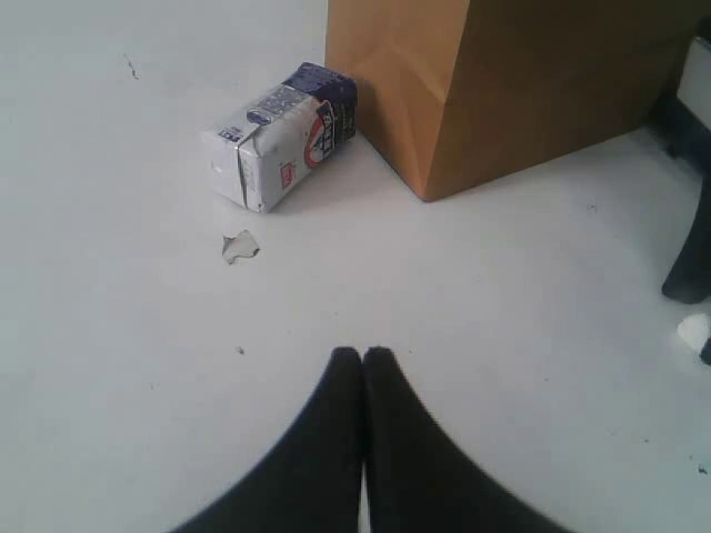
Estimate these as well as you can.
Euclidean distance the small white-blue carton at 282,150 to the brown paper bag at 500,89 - 12.5 cm.
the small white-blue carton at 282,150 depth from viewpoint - 30.9 cm.
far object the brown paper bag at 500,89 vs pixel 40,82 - Pixel 40,82.
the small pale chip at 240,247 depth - 30.9 cm.
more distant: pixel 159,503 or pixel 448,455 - Pixel 159,503.
